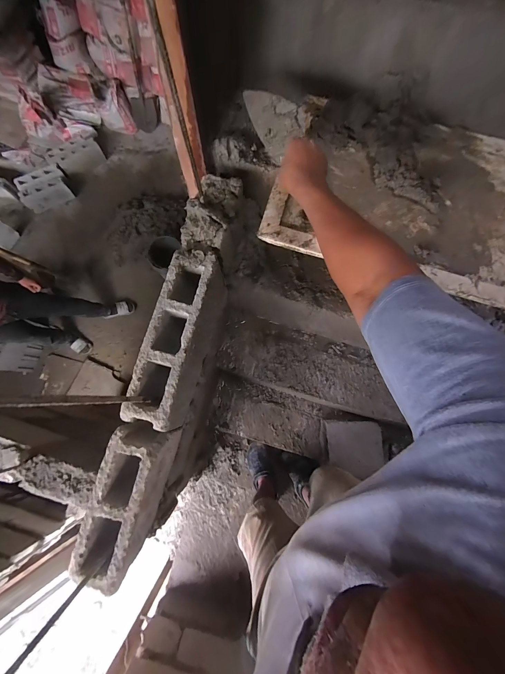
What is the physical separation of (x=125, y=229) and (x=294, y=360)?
7.576 ft

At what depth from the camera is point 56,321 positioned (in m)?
2.40

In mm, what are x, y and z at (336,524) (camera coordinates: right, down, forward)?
(97, 216, 320)

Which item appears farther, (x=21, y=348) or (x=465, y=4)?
(x=21, y=348)

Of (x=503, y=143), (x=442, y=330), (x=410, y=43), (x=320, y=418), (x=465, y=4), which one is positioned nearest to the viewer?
(x=442, y=330)

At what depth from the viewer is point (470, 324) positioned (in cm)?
23.3

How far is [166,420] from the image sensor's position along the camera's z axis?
566 millimetres

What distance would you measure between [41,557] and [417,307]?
2421mm

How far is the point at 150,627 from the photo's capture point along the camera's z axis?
130.0 cm

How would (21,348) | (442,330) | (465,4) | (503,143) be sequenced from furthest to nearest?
1. (21,348)
2. (503,143)
3. (465,4)
4. (442,330)

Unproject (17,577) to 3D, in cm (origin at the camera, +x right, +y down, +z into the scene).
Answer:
(-128.0, 130.5, 150.8)

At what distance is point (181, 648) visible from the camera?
1234 mm

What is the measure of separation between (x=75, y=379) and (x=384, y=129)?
2645mm

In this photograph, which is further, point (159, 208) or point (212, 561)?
point (159, 208)

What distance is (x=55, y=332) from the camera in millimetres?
2314

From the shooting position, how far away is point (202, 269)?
0.62 metres

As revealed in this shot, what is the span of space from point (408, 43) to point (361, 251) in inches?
23.55

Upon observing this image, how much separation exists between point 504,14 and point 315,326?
2.550 ft

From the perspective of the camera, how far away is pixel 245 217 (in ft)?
2.74

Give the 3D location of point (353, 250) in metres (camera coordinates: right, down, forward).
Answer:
(0.133, -0.114, 0.365)

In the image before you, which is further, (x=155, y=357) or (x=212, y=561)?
(x=212, y=561)

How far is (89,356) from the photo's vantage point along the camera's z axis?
243.0cm

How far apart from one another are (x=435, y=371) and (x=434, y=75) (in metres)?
0.79
